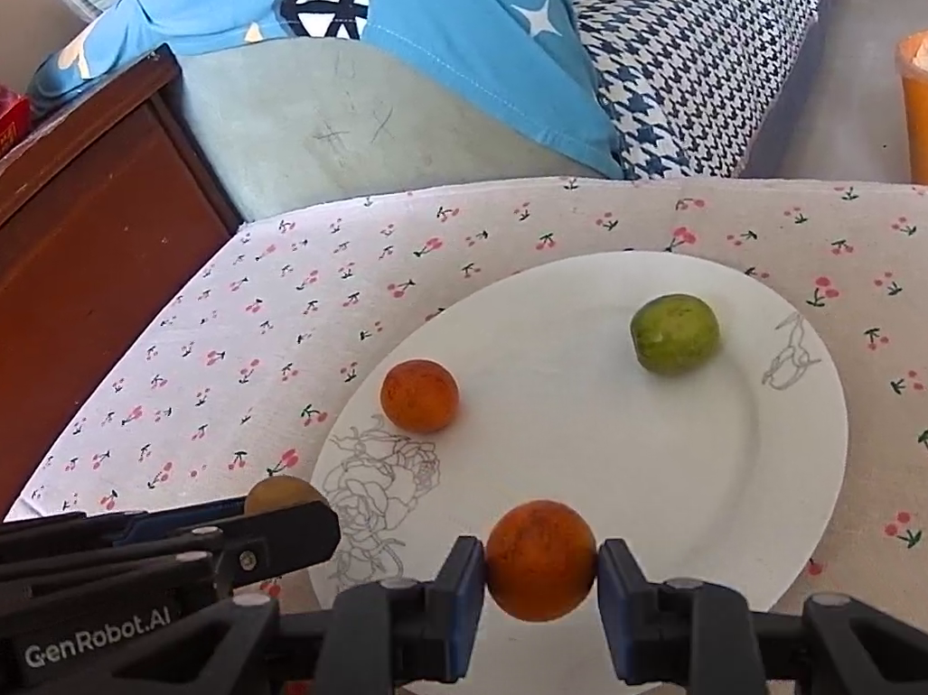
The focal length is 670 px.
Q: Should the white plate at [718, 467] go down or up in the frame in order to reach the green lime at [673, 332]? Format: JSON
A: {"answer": "up"}
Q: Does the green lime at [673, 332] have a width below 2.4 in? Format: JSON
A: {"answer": true}
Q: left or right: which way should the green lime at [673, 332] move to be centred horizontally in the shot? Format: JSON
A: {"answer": "left"}
